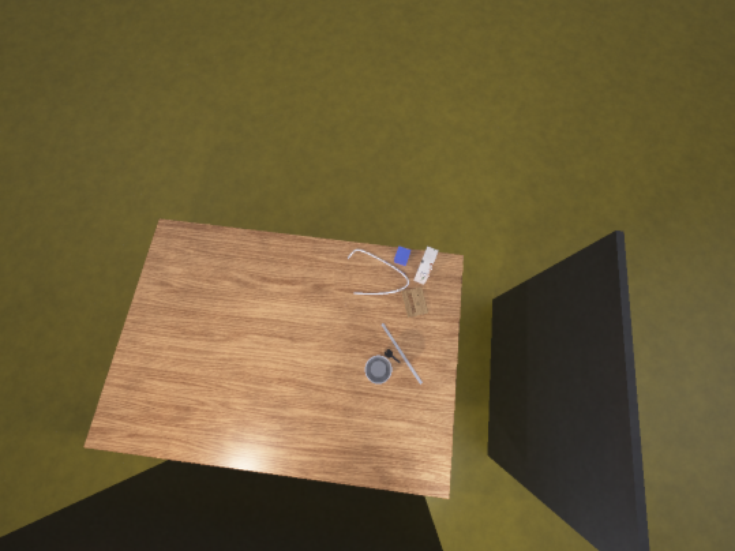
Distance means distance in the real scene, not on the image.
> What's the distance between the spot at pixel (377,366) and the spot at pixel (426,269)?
Roughly 0.33 m
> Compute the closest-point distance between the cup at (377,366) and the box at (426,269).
Roughly 0.26 m
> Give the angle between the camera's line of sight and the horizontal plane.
Roughly 77 degrees
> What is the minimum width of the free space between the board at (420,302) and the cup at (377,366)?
Roughly 0.15 m
